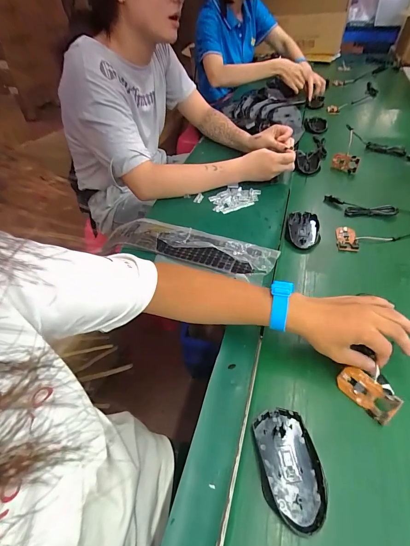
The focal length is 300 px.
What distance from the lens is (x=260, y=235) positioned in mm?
594

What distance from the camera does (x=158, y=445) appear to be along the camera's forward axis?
496mm

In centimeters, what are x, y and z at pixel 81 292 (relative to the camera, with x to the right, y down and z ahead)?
(-14.3, 2.3, 34.8)

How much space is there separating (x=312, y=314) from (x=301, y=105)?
1.025 meters

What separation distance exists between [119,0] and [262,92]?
530 mm

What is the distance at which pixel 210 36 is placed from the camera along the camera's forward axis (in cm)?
111.2

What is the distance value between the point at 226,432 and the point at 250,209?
0.464 meters

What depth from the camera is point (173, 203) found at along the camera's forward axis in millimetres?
713

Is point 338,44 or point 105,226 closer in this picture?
point 105,226

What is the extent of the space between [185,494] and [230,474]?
0.051 m

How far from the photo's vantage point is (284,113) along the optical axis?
38.55 inches

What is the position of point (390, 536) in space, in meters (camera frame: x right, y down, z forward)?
(0.181, 0.256, 0.291)

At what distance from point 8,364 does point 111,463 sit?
0.729 ft

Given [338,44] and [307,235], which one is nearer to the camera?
[307,235]

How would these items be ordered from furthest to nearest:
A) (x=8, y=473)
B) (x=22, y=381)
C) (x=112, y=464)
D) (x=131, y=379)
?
(x=131, y=379) > (x=112, y=464) > (x=22, y=381) > (x=8, y=473)

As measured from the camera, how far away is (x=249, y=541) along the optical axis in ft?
0.976

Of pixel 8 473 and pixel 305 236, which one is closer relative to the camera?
pixel 8 473

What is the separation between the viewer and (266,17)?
4.282ft

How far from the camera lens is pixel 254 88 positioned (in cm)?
120.2

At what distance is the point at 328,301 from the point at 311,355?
9.3 cm

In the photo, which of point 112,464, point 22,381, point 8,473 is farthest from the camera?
point 112,464

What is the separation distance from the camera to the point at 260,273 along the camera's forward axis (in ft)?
1.726

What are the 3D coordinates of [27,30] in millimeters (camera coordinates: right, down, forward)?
(-337, -460, 569)
